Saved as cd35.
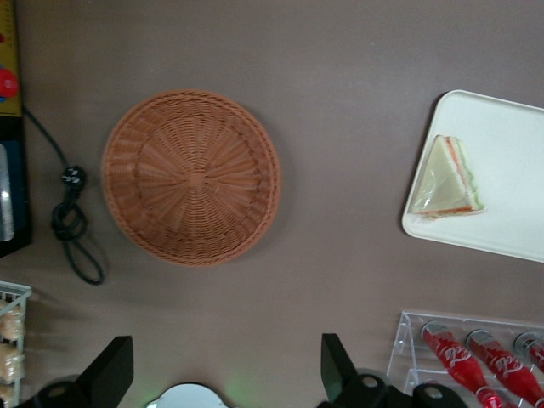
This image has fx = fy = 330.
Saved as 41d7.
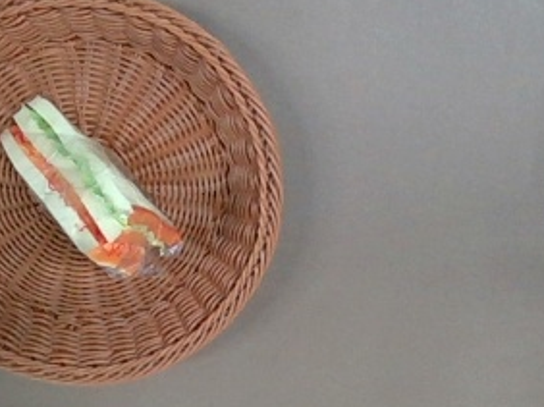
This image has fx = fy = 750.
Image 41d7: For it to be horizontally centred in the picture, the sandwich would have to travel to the right.
